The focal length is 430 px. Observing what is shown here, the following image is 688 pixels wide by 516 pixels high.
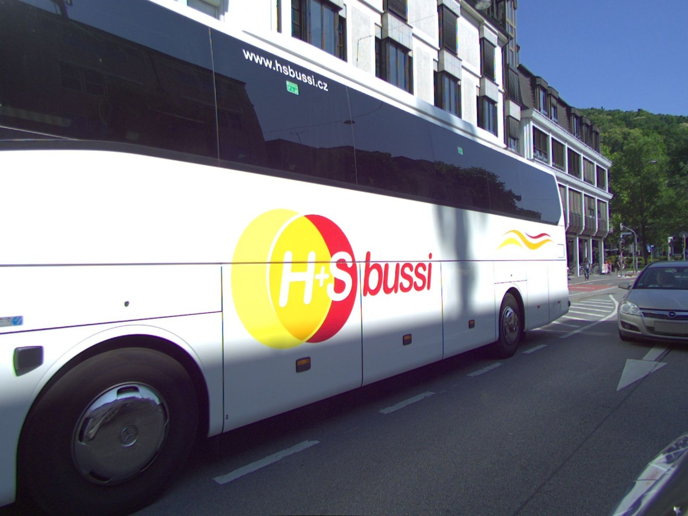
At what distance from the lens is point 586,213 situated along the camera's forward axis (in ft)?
128

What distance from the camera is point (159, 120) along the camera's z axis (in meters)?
2.65

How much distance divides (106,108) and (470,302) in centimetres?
485

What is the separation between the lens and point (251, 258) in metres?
3.30

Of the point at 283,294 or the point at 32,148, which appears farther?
the point at 283,294

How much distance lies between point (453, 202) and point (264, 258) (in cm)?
314

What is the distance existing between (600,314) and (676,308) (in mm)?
5661

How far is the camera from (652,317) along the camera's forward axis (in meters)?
7.60

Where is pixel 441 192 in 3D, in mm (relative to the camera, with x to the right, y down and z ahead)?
(1264, -823, 5649)

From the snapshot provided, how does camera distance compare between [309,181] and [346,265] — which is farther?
[346,265]

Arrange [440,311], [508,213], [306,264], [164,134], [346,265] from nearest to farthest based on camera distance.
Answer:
[164,134] → [306,264] → [346,265] → [440,311] → [508,213]

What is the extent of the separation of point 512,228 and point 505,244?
1.35 ft

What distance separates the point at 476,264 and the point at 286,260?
347 centimetres

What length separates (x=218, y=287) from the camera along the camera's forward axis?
3060 mm

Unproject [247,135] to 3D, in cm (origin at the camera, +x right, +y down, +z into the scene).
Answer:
(-74, -91, 323)

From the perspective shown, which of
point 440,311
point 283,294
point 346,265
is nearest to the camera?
point 283,294

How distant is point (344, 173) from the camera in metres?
4.20

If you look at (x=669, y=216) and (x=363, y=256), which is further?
(x=669, y=216)

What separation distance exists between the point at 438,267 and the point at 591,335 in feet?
17.4

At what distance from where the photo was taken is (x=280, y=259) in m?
3.53

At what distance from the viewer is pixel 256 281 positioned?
3.32 meters

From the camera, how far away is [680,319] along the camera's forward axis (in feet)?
24.1

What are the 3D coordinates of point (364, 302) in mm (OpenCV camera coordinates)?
(197, 425, 4243)
